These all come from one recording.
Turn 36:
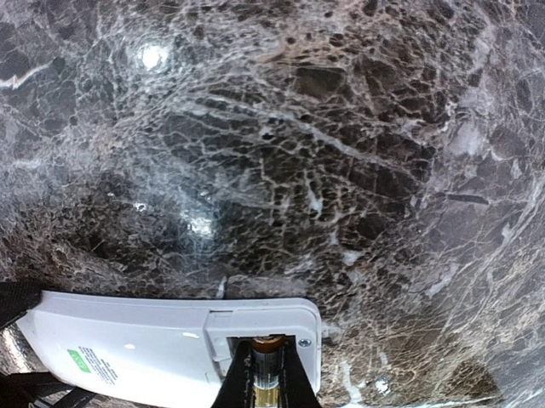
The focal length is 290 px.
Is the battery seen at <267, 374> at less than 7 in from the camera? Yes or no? Yes.
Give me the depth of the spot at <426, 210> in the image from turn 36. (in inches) That's 3.1 in.
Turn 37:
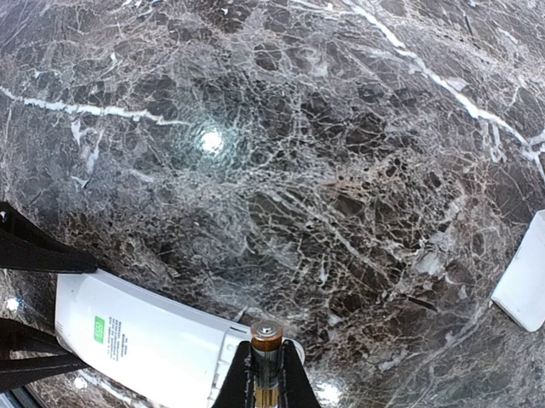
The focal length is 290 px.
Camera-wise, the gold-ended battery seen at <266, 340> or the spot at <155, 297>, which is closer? The gold-ended battery seen at <266, 340> is the nearer one.
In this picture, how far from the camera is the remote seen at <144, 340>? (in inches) Looks like 4.7 in.
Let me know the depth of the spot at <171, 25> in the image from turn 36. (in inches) 2.7 in from the camera.
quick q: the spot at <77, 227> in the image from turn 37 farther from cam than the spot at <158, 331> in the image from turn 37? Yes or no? Yes.
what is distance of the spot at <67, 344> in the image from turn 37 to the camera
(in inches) Approximately 5.1 in.
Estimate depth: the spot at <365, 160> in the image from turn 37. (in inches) Roughly 5.1 in from the viewpoint.
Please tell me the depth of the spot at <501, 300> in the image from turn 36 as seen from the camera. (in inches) Roughly 3.5 in from the viewpoint.
